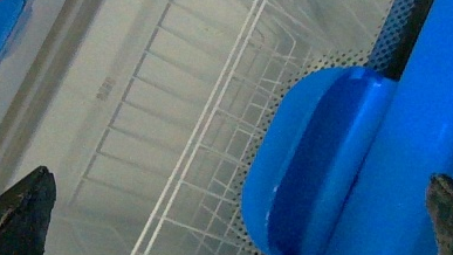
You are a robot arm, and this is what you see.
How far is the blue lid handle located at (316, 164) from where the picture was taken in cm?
16.4
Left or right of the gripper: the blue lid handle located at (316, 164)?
right
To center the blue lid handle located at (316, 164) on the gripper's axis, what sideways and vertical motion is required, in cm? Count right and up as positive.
3.3, -3.6
